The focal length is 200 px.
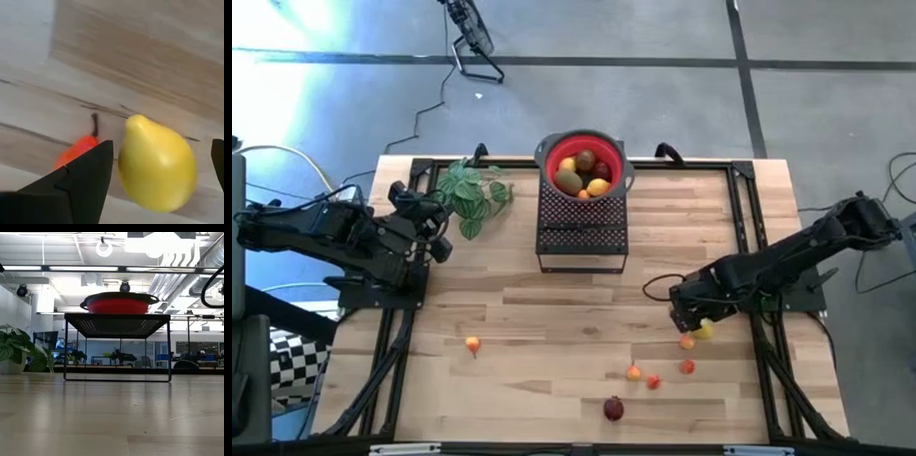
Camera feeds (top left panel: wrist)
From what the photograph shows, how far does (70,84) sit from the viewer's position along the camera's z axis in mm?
120

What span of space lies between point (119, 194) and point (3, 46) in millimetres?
131

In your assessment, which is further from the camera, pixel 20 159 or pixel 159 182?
pixel 20 159

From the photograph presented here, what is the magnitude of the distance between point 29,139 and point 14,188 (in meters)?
0.065

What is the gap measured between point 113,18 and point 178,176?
8.6 centimetres

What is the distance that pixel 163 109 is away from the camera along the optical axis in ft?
0.381

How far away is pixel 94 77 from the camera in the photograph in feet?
0.374

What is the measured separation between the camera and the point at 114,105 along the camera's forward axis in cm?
12.2

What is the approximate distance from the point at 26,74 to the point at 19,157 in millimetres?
72

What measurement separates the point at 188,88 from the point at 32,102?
0.094 meters

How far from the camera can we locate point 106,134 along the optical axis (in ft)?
0.441

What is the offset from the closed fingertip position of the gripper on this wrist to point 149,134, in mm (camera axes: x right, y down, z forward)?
(-9, -6, 0)

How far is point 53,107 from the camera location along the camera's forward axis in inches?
5.16

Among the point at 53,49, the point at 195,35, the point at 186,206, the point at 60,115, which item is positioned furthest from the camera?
the point at 186,206

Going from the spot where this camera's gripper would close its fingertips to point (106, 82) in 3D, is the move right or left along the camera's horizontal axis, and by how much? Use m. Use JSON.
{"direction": "left", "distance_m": 0.032}

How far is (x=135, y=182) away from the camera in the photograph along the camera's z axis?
4.30 inches

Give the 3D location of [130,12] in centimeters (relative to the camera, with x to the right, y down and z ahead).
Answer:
(0.9, -4.6, 9.2)

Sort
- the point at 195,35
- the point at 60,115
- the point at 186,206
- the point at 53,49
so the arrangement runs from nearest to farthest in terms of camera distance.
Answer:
the point at 195,35
the point at 53,49
the point at 60,115
the point at 186,206

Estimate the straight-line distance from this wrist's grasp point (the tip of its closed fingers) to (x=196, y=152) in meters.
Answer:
0.037

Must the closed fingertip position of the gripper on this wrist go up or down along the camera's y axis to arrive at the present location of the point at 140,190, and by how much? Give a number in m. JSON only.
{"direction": "down", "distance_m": 0.025}

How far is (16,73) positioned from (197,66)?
9.9cm

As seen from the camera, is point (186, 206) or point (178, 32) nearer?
point (178, 32)

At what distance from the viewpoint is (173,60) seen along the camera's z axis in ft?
0.325

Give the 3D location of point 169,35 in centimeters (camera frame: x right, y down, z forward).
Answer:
(2.8, -3.7, 9.3)

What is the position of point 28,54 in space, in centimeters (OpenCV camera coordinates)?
(-4.3, -3.0, 11.5)

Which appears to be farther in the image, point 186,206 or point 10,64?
point 186,206

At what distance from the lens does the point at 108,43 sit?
0.102 metres
